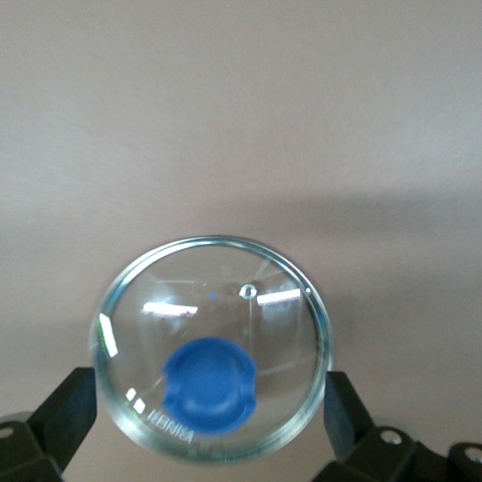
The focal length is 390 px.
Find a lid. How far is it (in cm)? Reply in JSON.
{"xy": [210, 338], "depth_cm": 23.2}
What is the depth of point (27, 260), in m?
0.272
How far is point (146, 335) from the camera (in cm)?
28.0
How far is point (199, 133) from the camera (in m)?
0.265
